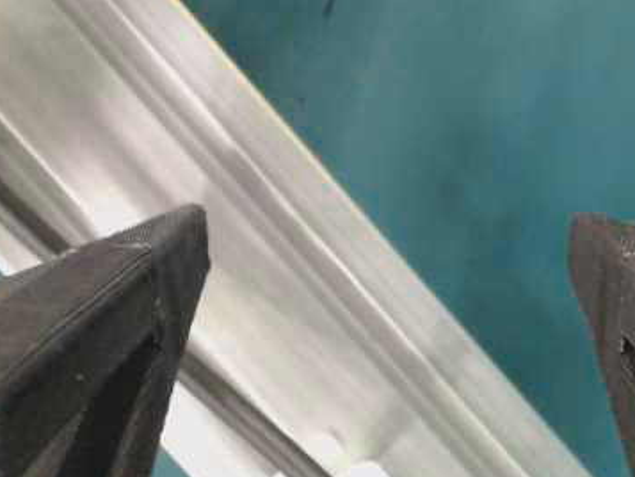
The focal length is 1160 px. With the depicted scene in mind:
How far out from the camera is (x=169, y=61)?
0.753ft

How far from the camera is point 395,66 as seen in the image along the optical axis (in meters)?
0.264

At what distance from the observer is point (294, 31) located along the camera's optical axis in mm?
261

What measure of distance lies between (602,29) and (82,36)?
12.2 cm

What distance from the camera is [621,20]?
10.71 inches

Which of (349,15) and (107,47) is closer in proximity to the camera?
(107,47)

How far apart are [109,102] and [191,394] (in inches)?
2.33

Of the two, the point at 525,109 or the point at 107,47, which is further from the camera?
the point at 525,109

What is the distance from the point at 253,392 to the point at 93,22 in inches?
3.11

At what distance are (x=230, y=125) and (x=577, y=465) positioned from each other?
0.099 meters

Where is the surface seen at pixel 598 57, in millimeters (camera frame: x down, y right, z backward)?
(-43, 67, -271)

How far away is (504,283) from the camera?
267mm

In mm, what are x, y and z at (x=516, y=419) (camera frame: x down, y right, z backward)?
(37, 41, -236)

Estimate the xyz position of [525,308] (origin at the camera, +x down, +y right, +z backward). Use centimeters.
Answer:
(1.6, 4.8, -26.8)

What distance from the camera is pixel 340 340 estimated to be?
9.25 inches

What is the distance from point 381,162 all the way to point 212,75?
50mm

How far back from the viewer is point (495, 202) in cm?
26.7

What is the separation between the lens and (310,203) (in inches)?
9.12

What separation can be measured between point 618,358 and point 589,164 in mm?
140

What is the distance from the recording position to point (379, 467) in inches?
9.22

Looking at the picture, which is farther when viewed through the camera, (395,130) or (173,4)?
(395,130)
